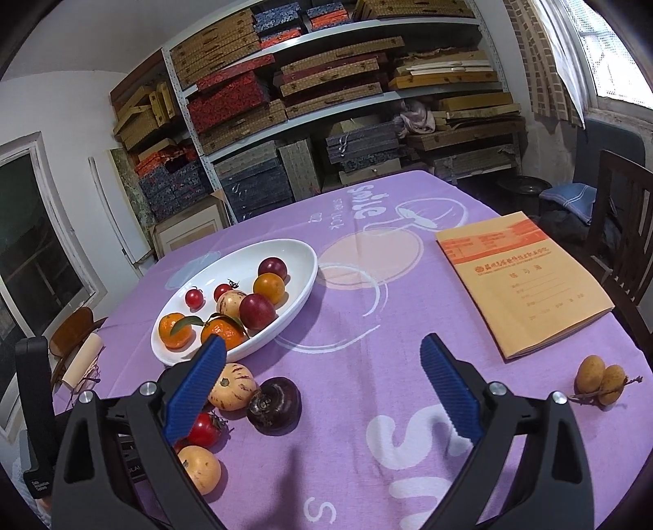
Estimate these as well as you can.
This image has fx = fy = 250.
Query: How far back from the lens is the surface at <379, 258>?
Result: 33.2 centimeters
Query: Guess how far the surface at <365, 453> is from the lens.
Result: 13.4 centimeters
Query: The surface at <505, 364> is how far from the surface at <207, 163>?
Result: 159.1 centimeters
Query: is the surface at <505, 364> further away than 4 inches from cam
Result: yes
